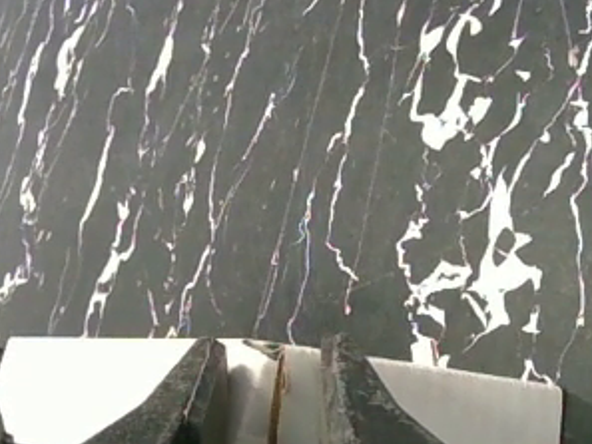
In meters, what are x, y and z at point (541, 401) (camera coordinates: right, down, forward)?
(0.054, 0.040, 0.187)

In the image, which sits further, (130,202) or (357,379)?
(130,202)

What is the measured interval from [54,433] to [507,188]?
0.13 meters

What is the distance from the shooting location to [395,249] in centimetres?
24.6

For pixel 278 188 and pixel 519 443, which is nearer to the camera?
pixel 519 443

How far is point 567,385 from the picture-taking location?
0.628 ft

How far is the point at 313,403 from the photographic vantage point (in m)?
0.15

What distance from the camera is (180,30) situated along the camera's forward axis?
39.4cm

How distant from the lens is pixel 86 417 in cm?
20.1

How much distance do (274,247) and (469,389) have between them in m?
0.12

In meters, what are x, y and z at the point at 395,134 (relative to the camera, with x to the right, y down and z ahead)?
(0.030, -0.026, 0.259)

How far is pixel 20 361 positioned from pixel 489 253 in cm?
12.7

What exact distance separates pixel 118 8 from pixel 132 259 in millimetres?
155

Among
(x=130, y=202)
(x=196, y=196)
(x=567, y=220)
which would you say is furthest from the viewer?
(x=130, y=202)

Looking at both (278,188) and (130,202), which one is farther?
(130,202)

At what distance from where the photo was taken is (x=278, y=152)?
306mm

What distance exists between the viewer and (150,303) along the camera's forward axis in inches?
13.84

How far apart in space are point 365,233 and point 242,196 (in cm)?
7.2

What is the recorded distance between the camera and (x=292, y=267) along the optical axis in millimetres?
283

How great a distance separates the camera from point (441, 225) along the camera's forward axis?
0.23 metres

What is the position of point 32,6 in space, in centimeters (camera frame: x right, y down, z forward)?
(-17.1, -14.0, 57.4)

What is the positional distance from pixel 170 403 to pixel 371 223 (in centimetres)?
15.6

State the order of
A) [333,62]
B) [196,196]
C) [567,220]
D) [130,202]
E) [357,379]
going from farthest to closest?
[130,202] > [196,196] > [333,62] > [567,220] > [357,379]
